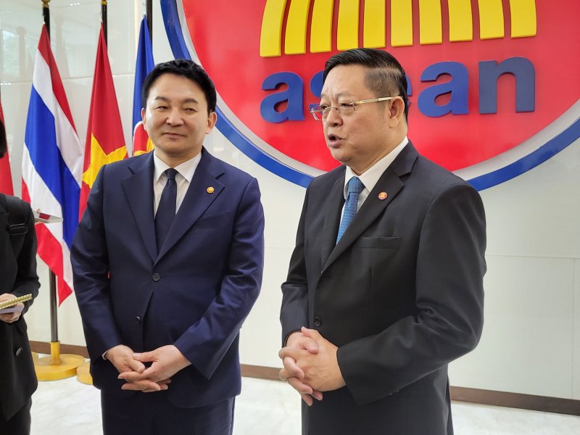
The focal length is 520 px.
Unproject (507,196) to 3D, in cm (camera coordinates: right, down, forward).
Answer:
(115, -11, 275)

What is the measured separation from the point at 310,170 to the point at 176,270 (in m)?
1.62

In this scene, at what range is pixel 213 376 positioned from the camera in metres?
1.51

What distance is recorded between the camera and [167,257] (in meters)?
1.49

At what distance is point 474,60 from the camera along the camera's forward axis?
2689 mm

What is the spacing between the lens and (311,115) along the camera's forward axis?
2.98m

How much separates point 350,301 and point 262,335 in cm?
213

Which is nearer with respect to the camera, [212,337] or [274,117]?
[212,337]

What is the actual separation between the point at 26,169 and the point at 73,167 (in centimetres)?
28

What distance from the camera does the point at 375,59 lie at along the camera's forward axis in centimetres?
123

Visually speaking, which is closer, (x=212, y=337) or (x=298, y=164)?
(x=212, y=337)

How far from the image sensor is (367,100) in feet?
3.98

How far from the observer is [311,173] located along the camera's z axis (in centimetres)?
298

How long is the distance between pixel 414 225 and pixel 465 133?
1787mm

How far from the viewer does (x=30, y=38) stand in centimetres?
362

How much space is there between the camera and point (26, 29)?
3.62 m

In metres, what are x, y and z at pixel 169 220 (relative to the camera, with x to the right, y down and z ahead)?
(-0.36, 0.01, 1.54)

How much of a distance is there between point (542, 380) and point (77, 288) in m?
2.39

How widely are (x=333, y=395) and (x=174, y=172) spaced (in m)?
0.81

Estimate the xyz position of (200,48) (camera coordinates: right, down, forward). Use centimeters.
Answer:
(-54, -103, 315)

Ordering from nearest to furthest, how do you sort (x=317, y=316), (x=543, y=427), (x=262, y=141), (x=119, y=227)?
(x=317, y=316), (x=119, y=227), (x=543, y=427), (x=262, y=141)

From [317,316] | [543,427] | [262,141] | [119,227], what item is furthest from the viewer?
[262,141]

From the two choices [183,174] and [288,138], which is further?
[288,138]
